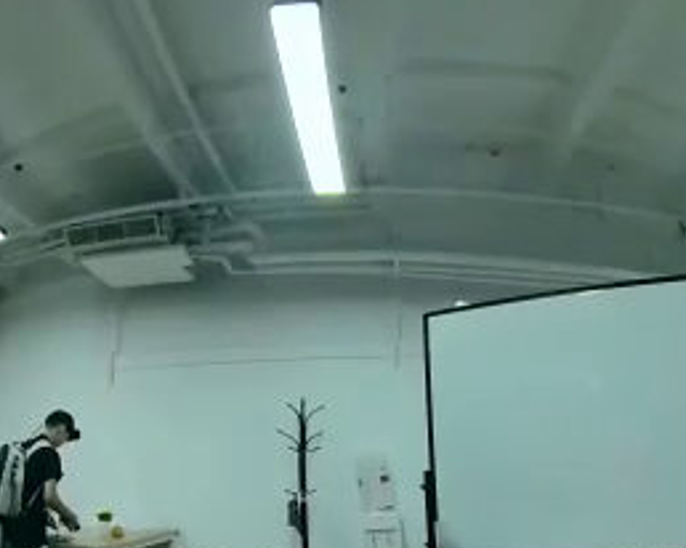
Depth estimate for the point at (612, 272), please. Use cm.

roughly 292.8 cm

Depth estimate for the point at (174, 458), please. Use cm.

roughly 320.3 cm

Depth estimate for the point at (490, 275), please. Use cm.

roughly 319.3 cm

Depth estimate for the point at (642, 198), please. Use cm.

roughly 341.9 cm

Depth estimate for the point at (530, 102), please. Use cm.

roughly 287.4 cm

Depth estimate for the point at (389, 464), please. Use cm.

roughly 286.5 cm

